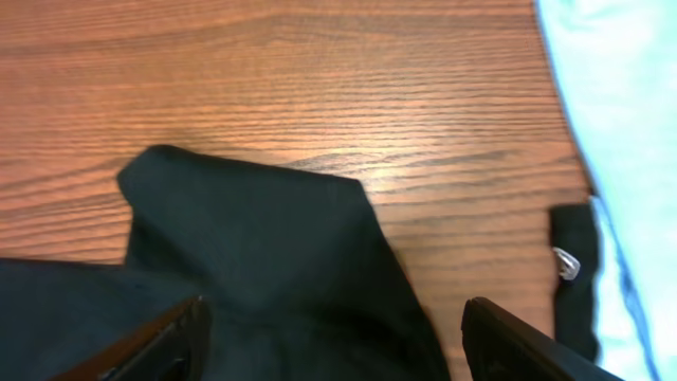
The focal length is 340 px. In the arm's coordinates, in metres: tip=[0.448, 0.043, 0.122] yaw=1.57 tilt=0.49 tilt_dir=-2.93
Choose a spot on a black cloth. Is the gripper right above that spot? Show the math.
Black cloth: at (257, 236)
Where the gripper would land: (359, 253)
Offset right in the picture ≈ -0.069 m
Offset up in the picture ≈ 0.010 m
Picture right, in the arm's axes = (cos(yaw), sin(yaw)) = (cos(1.57), sin(1.57)) = (0.001, 1.000)
Picture up, in the arm's axes = (-sin(yaw), cos(yaw)) = (-1.000, 0.001)
Move = offset right · picture right + offset up · picture up = -0.069 · (0.001, 1.000) + 0.010 · (-1.000, 0.001) = (-0.010, -0.069) m
New position = tip + move = (0.448, 0.043) + (-0.010, -0.069) = (0.438, -0.026) m
Distance to move = √((-0.010)² + (-0.069)²) = 0.070 m
Lined up (within 0.02 m)? 0.070 ≥ 0.02, so no
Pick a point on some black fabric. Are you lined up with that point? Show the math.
Black fabric: at (572, 222)
Where the gripper would land: (359, 253)
Offset right in the picture ≈ 0.125 m
Offset up in the picture ≈ 0.022 m
Picture right, in the arm's axes = (cos(yaw), sin(yaw)) = (cos(1.57), sin(1.57)) = (0.001, 1.000)
Picture up, in the arm's axes = (-sin(yaw), cos(yaw)) = (-1.000, 0.001)
Move = offset right · picture right + offset up · picture up = 0.125 · (0.001, 1.000) + 0.022 · (-1.000, 0.001) = (-0.022, 0.125) m
New position = tip + move = (0.448, 0.043) + (-0.022, 0.125) = (0.426, 0.168) m
Distance to move = √((-0.022)² + 0.125²) = 0.127 m
Lined up (within 0.02 m)? 0.127 ≥ 0.02, so no
